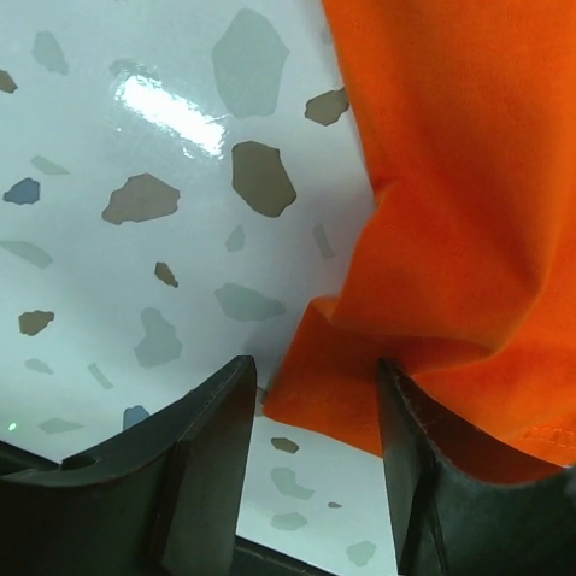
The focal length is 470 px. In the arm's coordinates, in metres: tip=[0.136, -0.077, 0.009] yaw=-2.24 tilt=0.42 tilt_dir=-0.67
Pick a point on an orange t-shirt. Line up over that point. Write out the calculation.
Orange t-shirt: at (534, 271)
Spot straight below the gripper: (314, 366)
Error right in the image: about 0.061 m
Error up in the image: about 0.036 m
Image right, in the arm's axes = (cos(yaw), sin(yaw)) = (cos(-2.24), sin(-2.24)) = (-0.620, -0.784)
Image up, in the arm's axes = (-sin(yaw), cos(yaw)) = (0.784, -0.620)
Move = error right * image right + error up * image up = 0.061 * (-0.620, -0.784) + 0.036 * (0.784, -0.620) = (-0.010, -0.070) m
Target = tip + move = (0.136, -0.077) + (-0.010, -0.070) = (0.126, -0.147) m
Distance to move = sqrt((-0.010)^2 + (-0.070)^2) = 0.071 m
Lined up before the move (within 0.02 m)? 0.071 >= 0.02, so no
